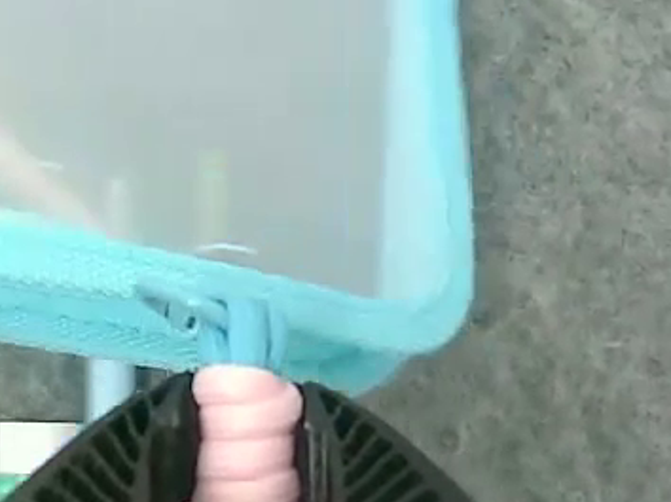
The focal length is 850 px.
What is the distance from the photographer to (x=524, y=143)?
26.3 cm

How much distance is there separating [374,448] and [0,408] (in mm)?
130

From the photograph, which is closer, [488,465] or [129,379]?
[129,379]

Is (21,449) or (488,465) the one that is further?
(488,465)

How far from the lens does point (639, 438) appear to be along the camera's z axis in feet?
0.828

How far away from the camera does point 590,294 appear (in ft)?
0.847

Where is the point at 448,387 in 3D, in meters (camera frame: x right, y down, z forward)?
(0.032, 0.038, 0.241)

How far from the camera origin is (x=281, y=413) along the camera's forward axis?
5.17 inches

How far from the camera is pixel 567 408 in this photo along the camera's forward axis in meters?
0.249

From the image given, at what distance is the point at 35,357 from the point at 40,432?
23 mm

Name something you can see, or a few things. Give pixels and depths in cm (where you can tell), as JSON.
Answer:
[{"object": "pouch", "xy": [175, 61]}, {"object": "pen", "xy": [110, 385], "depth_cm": 20.6}]

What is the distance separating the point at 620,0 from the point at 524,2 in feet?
0.112

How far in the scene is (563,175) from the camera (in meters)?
0.264

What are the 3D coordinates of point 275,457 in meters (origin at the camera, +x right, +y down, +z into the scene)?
(-0.009, 0.031, 0.129)

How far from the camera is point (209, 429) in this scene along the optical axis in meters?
0.129

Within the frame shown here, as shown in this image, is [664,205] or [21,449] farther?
[664,205]

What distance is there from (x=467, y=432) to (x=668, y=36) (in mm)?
147

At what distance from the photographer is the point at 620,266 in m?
0.263
